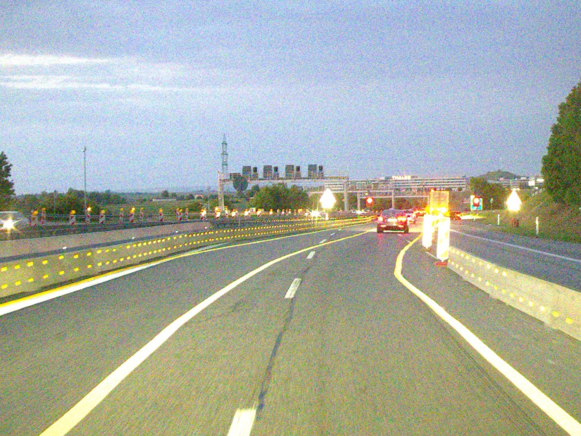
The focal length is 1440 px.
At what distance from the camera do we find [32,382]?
476 inches

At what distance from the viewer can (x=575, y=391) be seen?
11870 mm

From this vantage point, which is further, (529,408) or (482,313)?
(482,313)

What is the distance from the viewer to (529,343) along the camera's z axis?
15975 mm

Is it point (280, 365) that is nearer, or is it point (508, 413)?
point (508, 413)

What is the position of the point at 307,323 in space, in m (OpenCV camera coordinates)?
(0.22, 1.34, 18.49)

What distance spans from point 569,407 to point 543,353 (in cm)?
394

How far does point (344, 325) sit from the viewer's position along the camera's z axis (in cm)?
1819

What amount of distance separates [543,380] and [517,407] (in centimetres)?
167

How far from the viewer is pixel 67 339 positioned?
1591cm

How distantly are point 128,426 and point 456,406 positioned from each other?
2.69m

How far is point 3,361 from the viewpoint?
45.2 feet

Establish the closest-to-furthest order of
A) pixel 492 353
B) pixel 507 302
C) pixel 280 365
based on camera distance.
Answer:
pixel 280 365, pixel 492 353, pixel 507 302

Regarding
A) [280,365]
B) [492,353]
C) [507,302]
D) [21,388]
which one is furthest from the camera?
[507,302]

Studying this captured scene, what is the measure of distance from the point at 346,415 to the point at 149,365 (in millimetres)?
3455

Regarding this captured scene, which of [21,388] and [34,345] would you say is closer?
[21,388]

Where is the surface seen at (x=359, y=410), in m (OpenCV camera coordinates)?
(0.51, 1.42, 10.67)

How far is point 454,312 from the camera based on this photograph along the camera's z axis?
20.7 m

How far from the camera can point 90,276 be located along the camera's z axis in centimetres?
2894

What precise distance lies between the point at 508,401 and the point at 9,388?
403 centimetres

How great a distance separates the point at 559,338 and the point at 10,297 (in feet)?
30.1

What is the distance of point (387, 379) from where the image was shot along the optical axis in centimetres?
1258

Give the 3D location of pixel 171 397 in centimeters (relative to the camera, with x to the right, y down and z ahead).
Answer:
(-93, 140, 1129)
